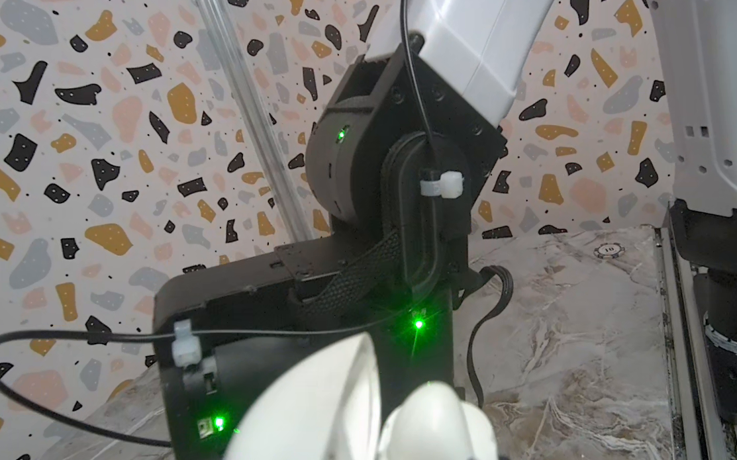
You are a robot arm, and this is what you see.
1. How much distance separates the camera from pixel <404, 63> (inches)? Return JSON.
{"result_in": 6.7}
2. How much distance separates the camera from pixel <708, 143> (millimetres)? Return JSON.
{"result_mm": 281}
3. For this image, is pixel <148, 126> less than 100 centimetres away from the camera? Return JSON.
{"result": true}
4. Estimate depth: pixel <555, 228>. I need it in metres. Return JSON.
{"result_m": 0.747}
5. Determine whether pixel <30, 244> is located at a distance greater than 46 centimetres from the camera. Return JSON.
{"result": true}
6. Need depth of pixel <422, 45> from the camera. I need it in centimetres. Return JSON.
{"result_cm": 17.1}
